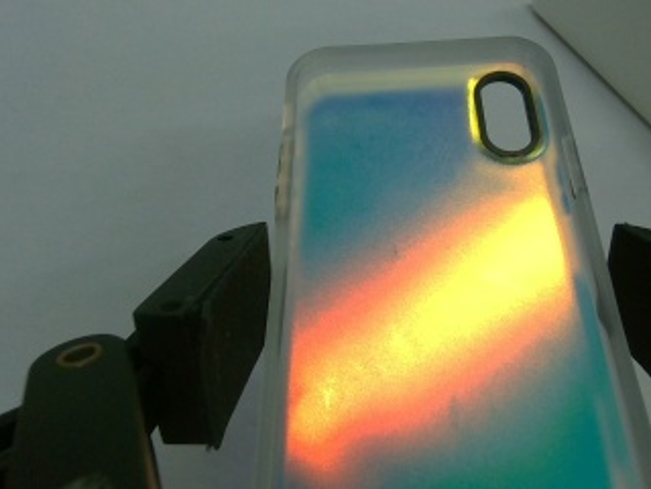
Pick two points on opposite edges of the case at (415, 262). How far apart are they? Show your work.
True size ≈ 6.5 cm
Edge pixels: (273, 262), (603, 262)
Apparent size = 603 - 273 = 330 px
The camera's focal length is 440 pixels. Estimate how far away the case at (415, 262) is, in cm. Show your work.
Depth = focal length · true size / apparent size = 440 · 6.5 / 330 = 8.7 cm
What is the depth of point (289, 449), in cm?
7.2
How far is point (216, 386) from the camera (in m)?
0.071
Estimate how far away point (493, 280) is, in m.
0.084
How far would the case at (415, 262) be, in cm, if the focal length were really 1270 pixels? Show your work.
Depth = focal length · true size / apparent size = 1270 · 6.5 / 330 = 25.0 cm
